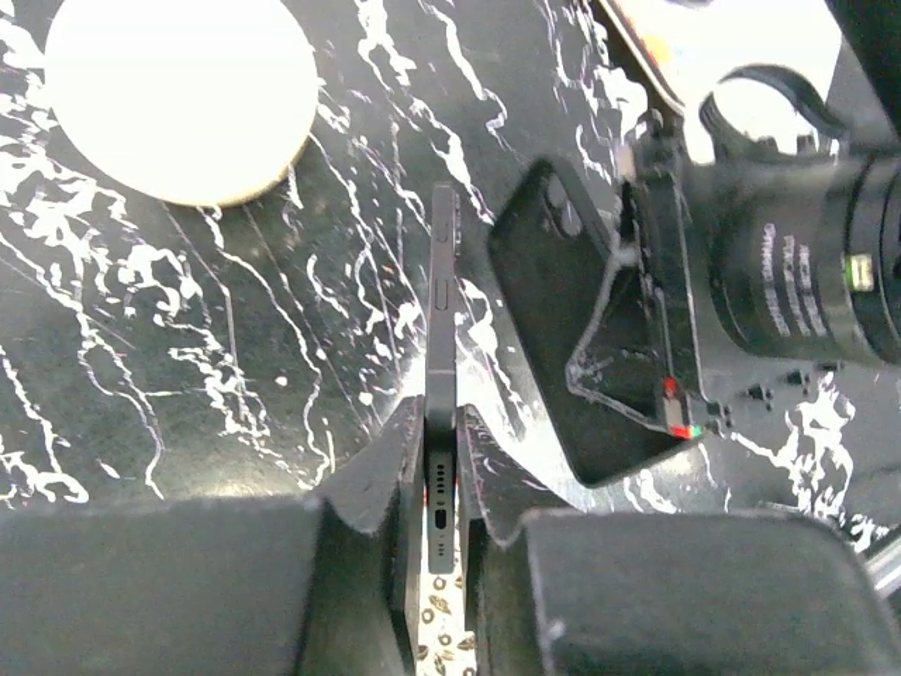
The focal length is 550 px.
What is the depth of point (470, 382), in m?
0.333
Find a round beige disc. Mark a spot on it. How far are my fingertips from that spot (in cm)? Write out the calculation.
Where the fingertips would meet: at (445, 414), depth ≈ 14.9 cm
Round beige disc: at (186, 97), depth ≈ 25.2 cm
Forward = object depth − fingertip depth = 25.2 − 14.9 = 10.3 cm
Right of the fingertips ≈ -12.2 cm
Down from the fingertips ≈ -13.3 cm
Straight-line distance = √(forward² + right² + down²) = √(10.3² + (-12.2)² + (-13.3)²) = 20.8 cm
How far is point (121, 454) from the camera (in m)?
0.298
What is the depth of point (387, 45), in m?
0.338
